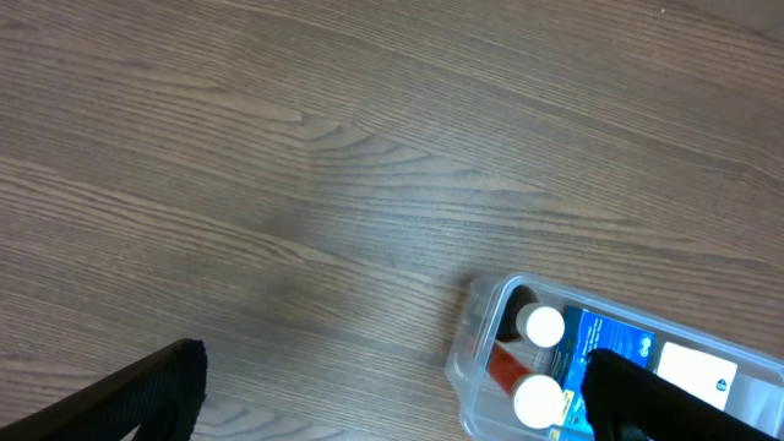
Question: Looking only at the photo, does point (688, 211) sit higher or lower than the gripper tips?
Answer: higher

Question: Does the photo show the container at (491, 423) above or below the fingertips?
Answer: below

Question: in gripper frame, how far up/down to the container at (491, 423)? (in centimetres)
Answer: down 24.8 centimetres

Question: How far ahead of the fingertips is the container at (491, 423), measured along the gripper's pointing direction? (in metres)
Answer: 0.170 metres

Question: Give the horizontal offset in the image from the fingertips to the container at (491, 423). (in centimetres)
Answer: right 8.9 centimetres

